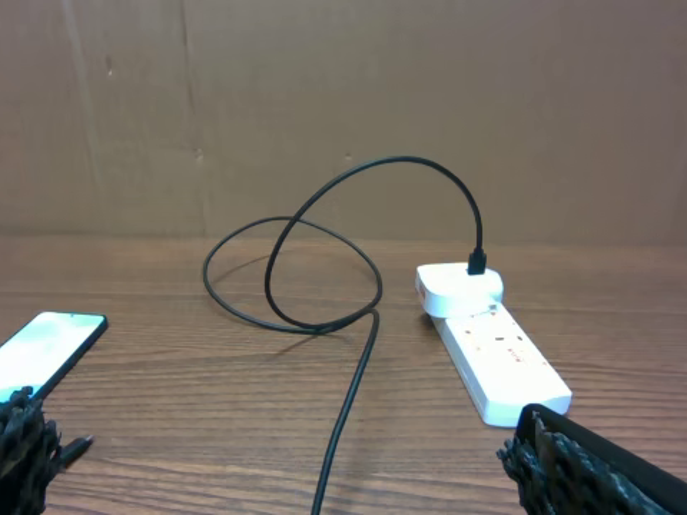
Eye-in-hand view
you're the gripper. is the phone less than 0.9 m from your fingertips? (yes/no)
Answer:
yes
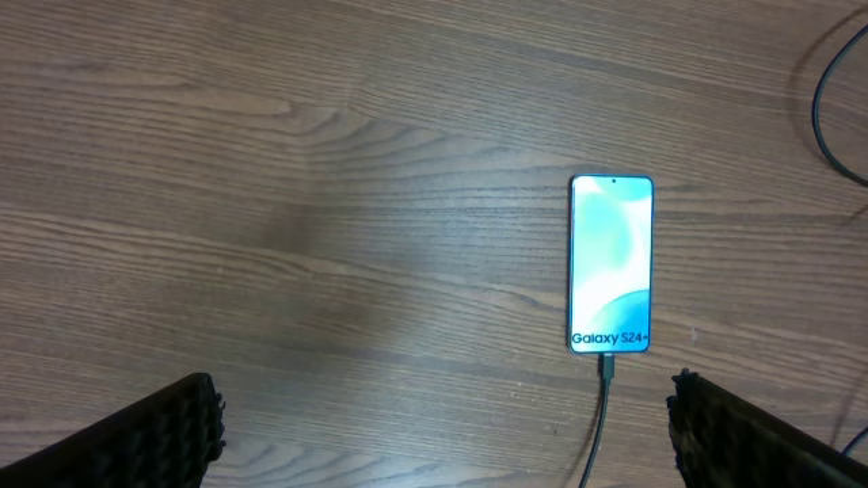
you're the gripper. is the phone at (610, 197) less than 0.5 m from your fingertips? (yes/no)
Answer:
yes
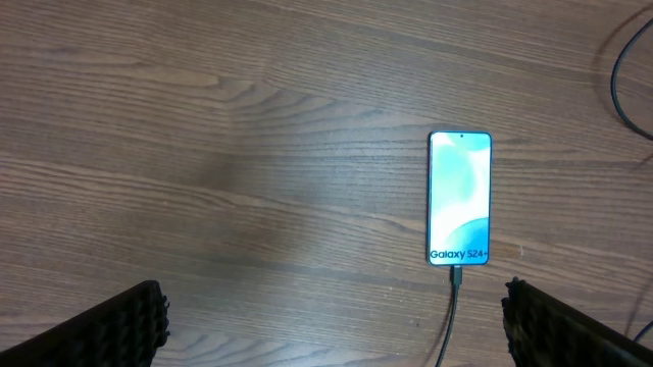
you're the gripper. is the phone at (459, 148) less than 0.6 m from your fingertips? (yes/no)
Answer:
yes
